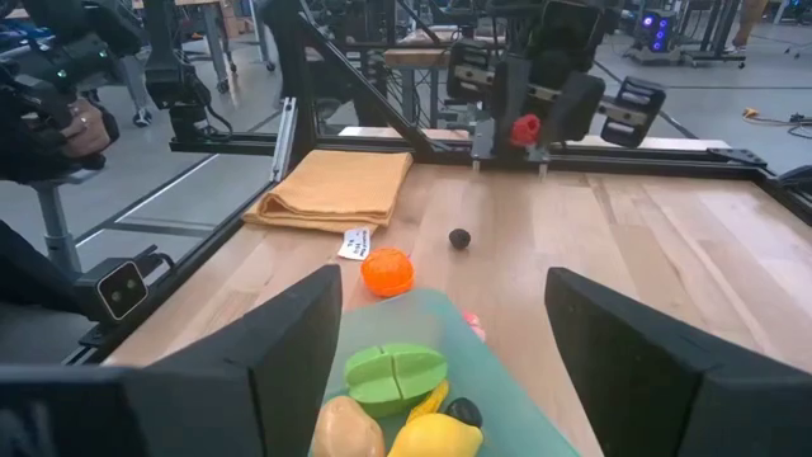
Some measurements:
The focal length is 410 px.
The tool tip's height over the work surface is 0.20 m.
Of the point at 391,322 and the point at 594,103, the point at 391,322 is lower.
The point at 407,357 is 0.04 m above the work surface.
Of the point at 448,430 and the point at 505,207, the point at 448,430 is higher.
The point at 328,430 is 0.04 m above the work surface.
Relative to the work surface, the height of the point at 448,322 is 0.06 m.
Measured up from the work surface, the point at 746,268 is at 0.00 m.
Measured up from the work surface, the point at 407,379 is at 0.04 m.
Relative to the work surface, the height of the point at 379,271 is 0.03 m.
